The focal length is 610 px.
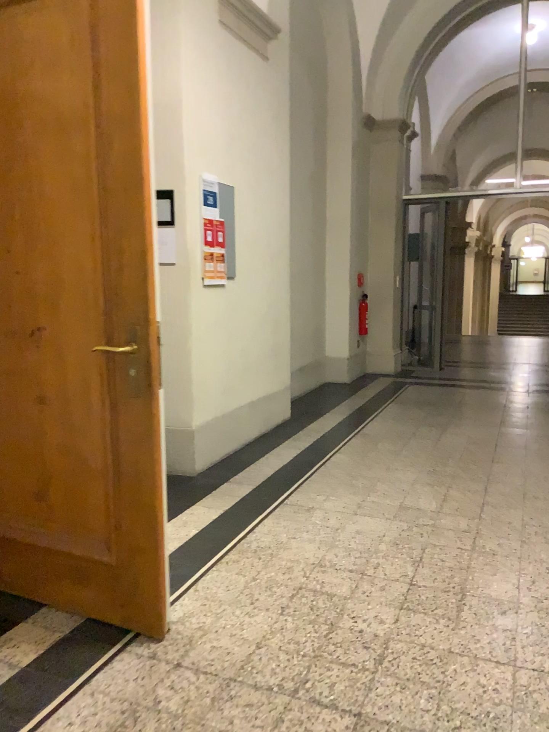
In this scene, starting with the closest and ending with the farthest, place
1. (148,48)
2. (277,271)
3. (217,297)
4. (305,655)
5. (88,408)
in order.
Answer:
(305,655) < (88,408) < (148,48) < (217,297) < (277,271)

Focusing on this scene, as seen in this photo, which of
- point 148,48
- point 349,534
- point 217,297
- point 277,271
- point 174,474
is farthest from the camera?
point 277,271

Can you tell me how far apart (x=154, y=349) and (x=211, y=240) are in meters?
1.99

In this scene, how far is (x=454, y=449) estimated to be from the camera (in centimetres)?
430

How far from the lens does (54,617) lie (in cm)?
222

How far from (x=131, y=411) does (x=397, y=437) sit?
296 cm

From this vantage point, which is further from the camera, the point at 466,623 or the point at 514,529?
the point at 514,529

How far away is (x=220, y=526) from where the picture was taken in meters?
3.03

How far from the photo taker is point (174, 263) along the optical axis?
3.50m

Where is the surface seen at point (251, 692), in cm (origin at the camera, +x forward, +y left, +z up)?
(181, 6, -100)

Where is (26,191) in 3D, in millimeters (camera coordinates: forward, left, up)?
(2135, 871, 585)

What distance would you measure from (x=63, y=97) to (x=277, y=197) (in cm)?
294

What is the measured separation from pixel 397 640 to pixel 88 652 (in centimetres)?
104

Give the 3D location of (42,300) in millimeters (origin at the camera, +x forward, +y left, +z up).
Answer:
(2168, 823, 206)

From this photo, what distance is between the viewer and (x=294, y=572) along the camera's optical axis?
2553mm

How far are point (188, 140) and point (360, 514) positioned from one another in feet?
7.63

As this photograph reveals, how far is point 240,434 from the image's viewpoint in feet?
14.6

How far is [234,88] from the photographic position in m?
4.06

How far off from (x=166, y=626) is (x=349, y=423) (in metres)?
3.04

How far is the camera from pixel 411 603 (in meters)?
2.29

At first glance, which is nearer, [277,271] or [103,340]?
[103,340]

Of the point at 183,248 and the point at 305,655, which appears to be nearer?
the point at 305,655

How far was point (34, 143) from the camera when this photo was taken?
82.3 inches
